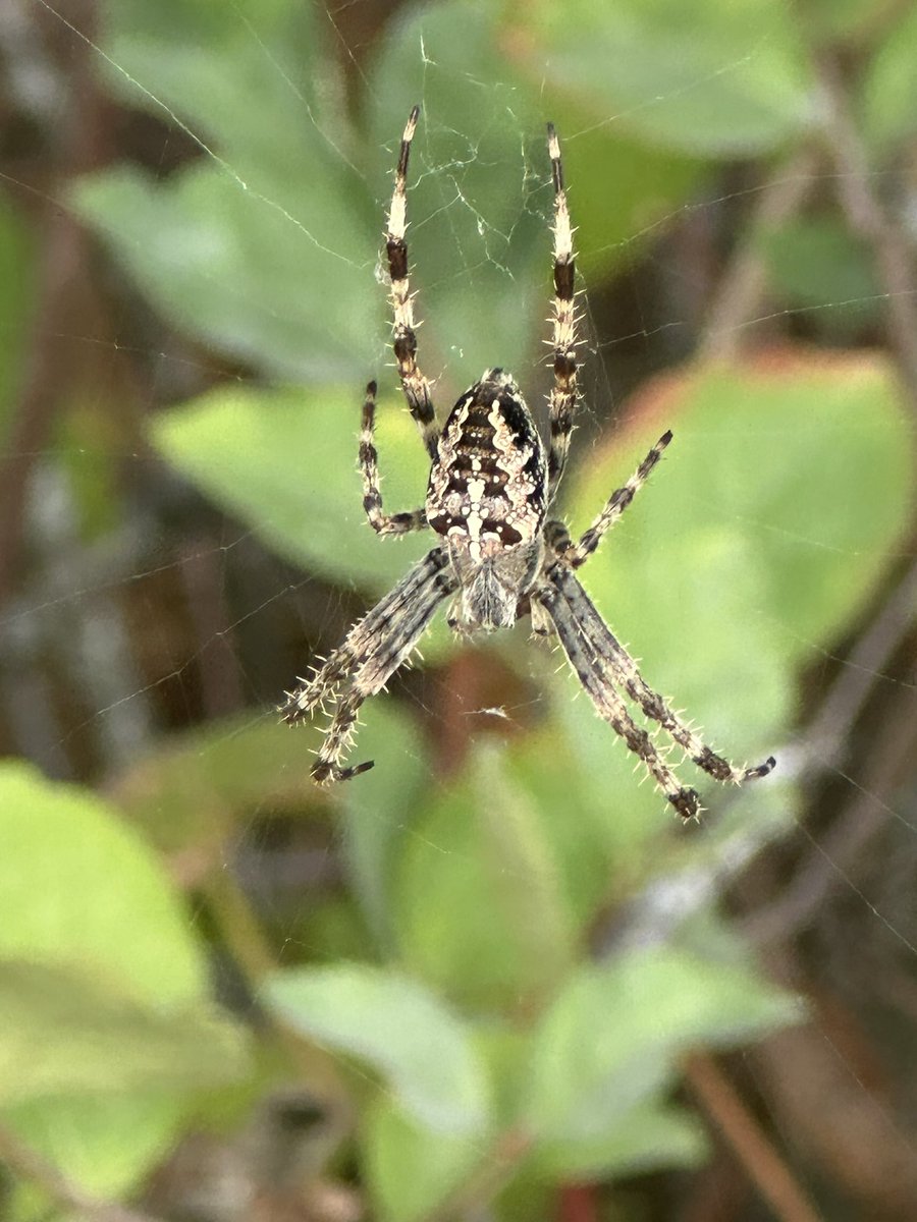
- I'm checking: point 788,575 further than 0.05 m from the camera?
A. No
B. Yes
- B
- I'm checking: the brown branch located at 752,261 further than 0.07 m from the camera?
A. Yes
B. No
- A
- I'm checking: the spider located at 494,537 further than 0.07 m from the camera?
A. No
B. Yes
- B
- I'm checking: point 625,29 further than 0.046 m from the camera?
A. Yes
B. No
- A
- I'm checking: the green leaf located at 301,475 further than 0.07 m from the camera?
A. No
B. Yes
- B
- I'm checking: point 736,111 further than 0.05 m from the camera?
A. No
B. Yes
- B
